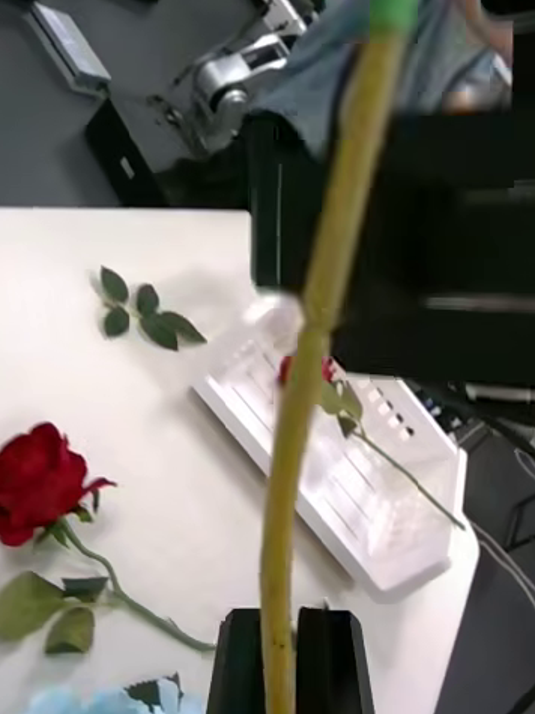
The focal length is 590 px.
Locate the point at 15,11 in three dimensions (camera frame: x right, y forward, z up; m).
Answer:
(-1.032, 2.384, 1.421)

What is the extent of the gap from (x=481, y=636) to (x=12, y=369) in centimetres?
248.7

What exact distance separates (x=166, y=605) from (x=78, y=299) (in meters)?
0.320

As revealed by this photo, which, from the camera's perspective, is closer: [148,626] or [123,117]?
[148,626]

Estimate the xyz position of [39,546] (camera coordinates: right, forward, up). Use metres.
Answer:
(-0.173, 0.460, -0.144)

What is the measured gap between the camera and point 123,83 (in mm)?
2730

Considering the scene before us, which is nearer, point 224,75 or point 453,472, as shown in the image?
point 453,472

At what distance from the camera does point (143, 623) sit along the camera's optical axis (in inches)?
19.13

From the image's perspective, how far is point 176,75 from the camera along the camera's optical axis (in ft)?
10.596

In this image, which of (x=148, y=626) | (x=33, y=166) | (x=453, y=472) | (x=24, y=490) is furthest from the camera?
(x=33, y=166)

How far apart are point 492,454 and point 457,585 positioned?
9.185ft

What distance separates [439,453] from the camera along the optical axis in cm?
85.9

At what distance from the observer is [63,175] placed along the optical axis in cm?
201.9

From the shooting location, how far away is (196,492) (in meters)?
0.607

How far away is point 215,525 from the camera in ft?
1.967

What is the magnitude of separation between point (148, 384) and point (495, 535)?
8.939 ft

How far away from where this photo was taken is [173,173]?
2199 mm
